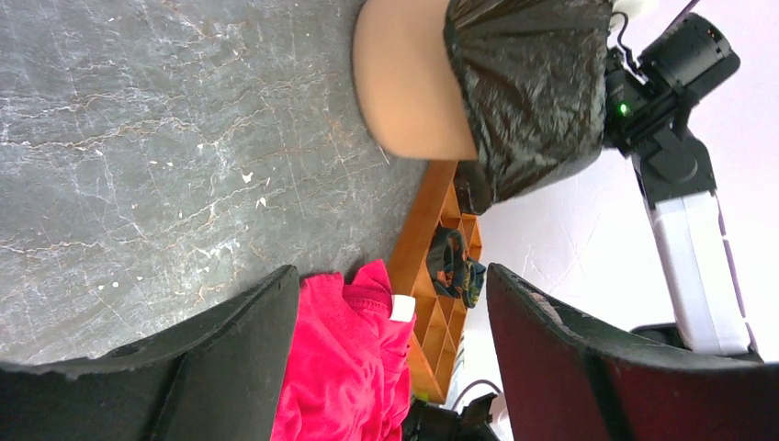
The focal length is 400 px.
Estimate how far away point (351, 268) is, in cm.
45.2
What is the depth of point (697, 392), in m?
0.046
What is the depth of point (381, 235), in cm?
51.8
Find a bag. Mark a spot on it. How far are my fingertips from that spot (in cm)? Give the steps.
Where the fingertips would meet: pixel (390, 271), depth ≈ 14.9 cm
Bag: pixel (525, 45), depth ≈ 33.9 cm
Ahead = object depth - fingertip depth = 33.9 - 14.9 = 19.0 cm
Right of the fingertips ≈ 11.3 cm
Down from the fingertips ≈ -17.0 cm
Total distance = sqrt(ahead^2 + right^2 + down^2) = sqrt(19.0^2 + 11.3^2 + (-17.0)^2) = 27.9 cm
